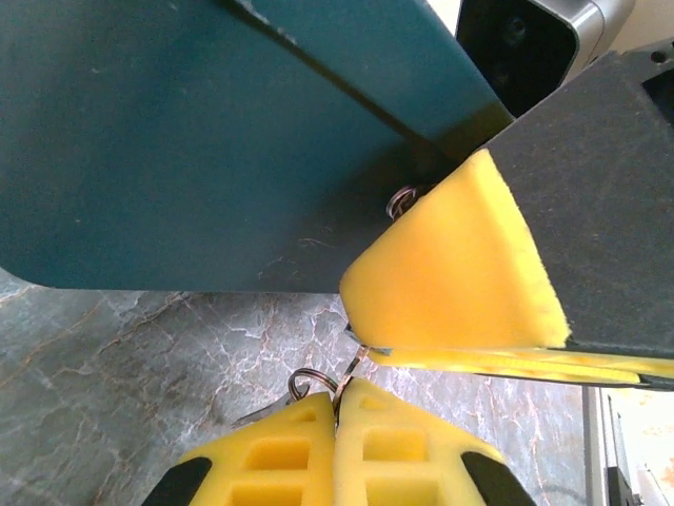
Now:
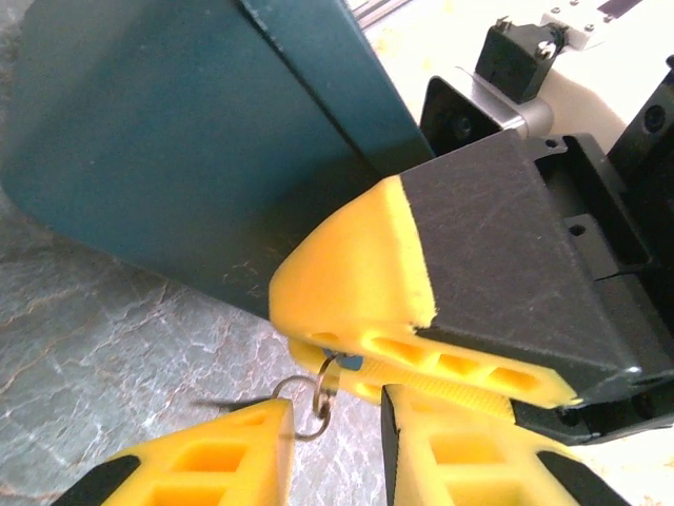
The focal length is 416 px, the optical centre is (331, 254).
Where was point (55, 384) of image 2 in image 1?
[45, 404]
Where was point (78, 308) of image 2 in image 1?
[68, 300]
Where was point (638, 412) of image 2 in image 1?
moved
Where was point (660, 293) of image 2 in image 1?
out of view
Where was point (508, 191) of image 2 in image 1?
moved
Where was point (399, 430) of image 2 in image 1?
on the gripper
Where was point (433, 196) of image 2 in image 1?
moved
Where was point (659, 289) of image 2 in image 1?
out of view
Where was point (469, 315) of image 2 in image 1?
moved
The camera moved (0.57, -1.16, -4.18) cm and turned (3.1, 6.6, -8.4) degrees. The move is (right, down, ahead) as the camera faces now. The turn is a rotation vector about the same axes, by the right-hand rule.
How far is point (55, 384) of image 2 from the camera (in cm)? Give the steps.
Match in image 1: (45, 404)
Lens distortion: small
With the camera's turn undone = (45, 404) rotated by (-3.1, -6.6, 8.4) degrees = (-63, 393)
Parallax in x = -63 - 55 = -118 px
Pixels from centre = -63 - 331 = -394 px
Depth = (focal length * move right - pixels from centre * move ahead) / parallax = (416 * 0.57 - (-394) * (-4.18)) / (-118) = (237.12 - 1646.92) / (-118) = -1409.8 / (-118) = 11.9 cm
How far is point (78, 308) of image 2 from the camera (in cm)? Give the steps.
Match in image 1: (68, 300)
Lens distortion: small
With the camera's turn undone = (68, 300) rotated by (-3.1, -6.6, 8.4) degrees = (-12, 282)
Parallax in x = -12 - 78 = -90 px
Pixels from centre = -12 - 331 = -343 px
Depth = (focal length * move right - pixels from centre * move ahead) / parallax = (416 * 0.57 - (-343) * (-4.18)) / (-90) = (237.12 - 1433.74) / (-90) = -1196.62 / (-90) = 13.3 cm
